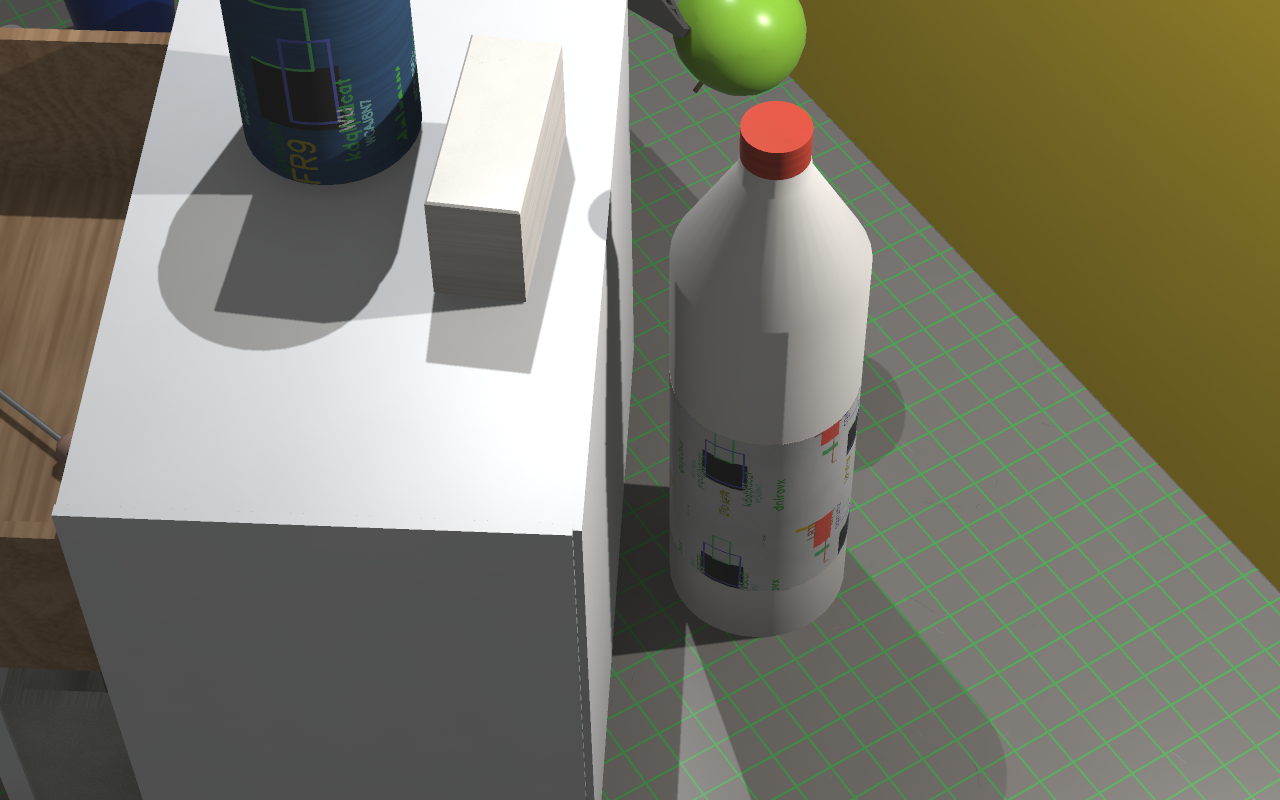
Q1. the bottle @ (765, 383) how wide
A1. 8.6 cm

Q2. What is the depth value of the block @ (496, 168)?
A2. 102.5 cm

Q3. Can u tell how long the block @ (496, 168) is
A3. 11.2 cm

